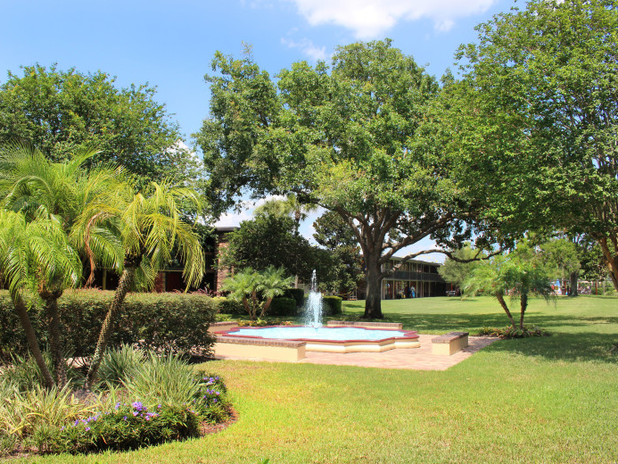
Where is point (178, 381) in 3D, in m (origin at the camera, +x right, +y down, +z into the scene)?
(-1.76, 2.02, 6.50)

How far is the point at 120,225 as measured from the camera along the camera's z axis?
6.98 metres

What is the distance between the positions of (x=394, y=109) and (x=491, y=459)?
64.1 feet

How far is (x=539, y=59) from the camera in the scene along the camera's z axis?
12396 mm

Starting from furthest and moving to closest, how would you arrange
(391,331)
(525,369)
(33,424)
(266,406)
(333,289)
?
1. (333,289)
2. (391,331)
3. (525,369)
4. (266,406)
5. (33,424)

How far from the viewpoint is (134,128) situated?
21.6m

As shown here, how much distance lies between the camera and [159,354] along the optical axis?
10194 mm

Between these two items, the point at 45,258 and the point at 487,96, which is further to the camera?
the point at 487,96

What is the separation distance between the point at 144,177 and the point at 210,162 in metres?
4.16

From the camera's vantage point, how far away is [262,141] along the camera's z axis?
2229cm

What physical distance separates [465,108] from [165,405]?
41.0 ft

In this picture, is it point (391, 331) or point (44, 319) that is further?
point (391, 331)

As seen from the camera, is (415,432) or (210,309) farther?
(210,309)

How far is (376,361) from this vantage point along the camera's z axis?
12163 millimetres

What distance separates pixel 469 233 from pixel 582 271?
3722 cm

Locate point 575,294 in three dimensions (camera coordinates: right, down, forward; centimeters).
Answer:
(3409, 805, 6350)

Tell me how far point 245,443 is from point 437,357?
8.62m

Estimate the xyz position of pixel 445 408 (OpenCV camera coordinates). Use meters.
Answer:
(2.00, 2.58, 7.20)

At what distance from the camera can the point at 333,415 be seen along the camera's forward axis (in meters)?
6.73

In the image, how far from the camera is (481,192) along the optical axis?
1458 cm

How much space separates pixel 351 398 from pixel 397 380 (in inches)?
76.6

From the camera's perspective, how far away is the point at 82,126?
19950mm

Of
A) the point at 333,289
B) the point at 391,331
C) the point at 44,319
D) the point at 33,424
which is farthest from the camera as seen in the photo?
the point at 333,289
